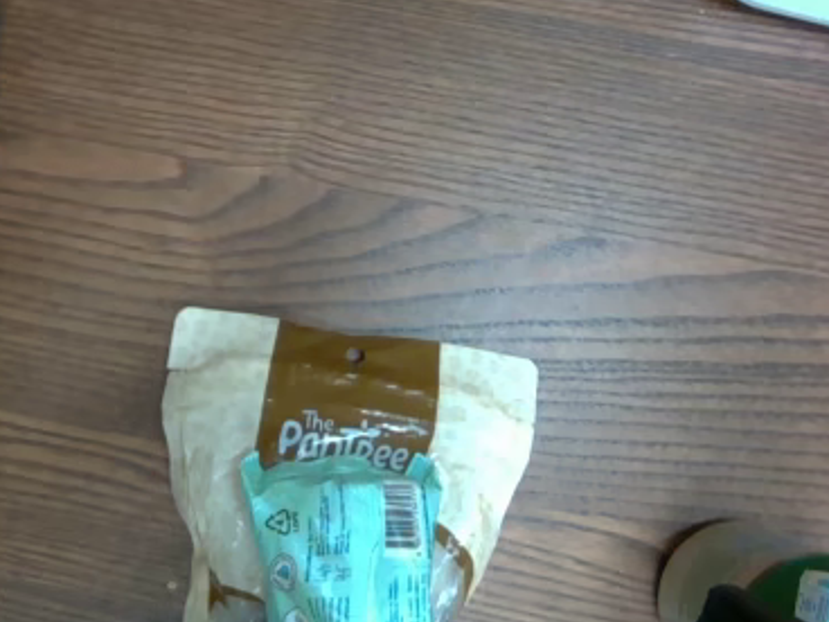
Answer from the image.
Straight-line check: does the teal packet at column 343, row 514 lie within 300 millimeters of the fingertips? Return a boolean.
True
Does the brown snack bag at column 289, row 391 show up to the left of the hand in the frame? Return a boolean.
True
With respect to the teal packet, does the brown snack bag at column 289, row 391 appear down or up in the frame?
Up
